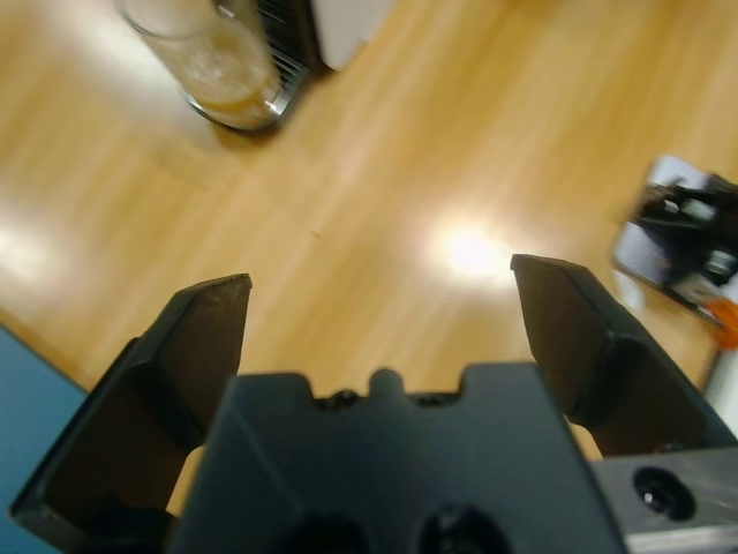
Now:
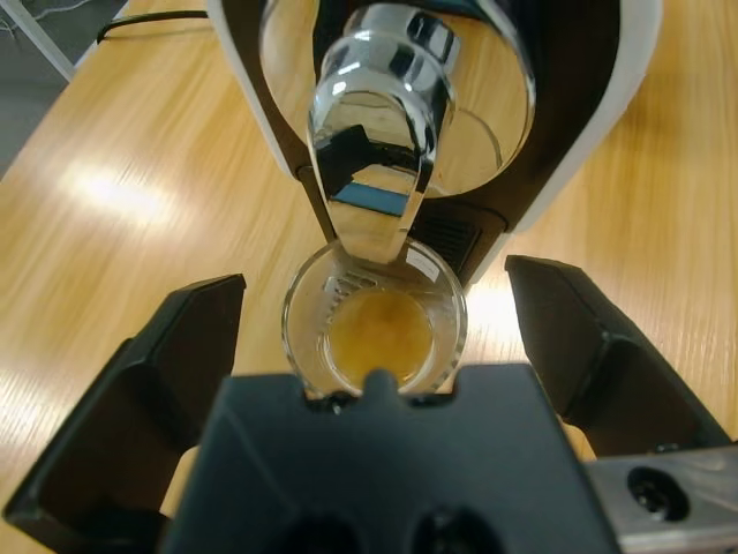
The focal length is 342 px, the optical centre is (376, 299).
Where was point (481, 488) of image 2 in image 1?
on the gripper
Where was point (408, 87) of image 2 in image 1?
out of view
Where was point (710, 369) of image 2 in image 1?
[498, 187]
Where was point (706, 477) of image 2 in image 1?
on the gripper
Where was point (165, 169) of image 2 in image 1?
out of view
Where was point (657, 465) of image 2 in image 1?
on the gripper
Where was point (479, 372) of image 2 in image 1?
on the gripper
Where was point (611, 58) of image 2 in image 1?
out of view
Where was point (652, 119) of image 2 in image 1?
out of view
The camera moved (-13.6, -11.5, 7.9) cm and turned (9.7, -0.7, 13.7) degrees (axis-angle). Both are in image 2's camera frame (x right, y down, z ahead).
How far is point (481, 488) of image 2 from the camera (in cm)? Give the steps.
Same point in image 1: it moves with the camera, so can't triangulate
Depth ≈ 4.2 cm
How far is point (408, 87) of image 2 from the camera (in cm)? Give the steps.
Same point in image 1: out of view, so can't triangulate
Depth ≈ 7.0 cm
